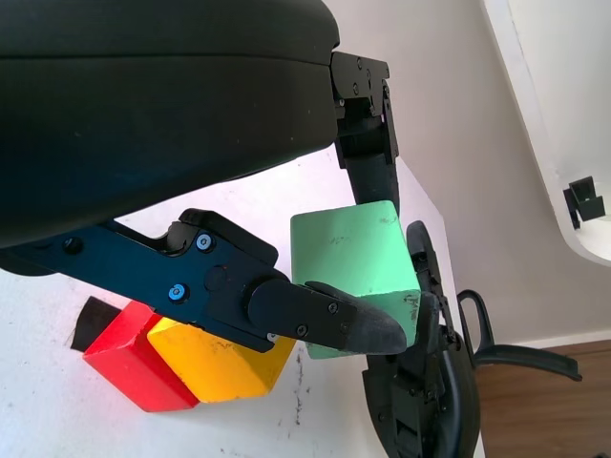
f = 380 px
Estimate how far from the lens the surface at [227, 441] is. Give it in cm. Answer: 23.2 cm, roughly.
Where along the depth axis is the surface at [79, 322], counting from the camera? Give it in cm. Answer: Somewhere near 18.2 cm.
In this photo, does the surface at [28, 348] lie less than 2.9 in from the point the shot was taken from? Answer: no
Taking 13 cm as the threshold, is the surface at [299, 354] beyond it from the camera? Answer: yes
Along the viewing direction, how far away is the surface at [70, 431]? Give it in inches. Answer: 6.5 in.
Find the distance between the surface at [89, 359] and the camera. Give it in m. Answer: 0.175 m from the camera.
